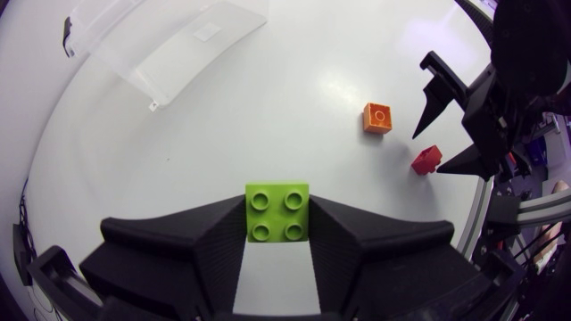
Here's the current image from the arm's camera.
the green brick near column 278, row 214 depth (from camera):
9.9 cm
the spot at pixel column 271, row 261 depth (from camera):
19.7 cm
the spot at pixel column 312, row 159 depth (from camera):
23.1 cm
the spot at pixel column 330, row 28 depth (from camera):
29.6 cm
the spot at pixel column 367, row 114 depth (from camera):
22.7 cm
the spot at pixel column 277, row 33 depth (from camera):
29.2 cm
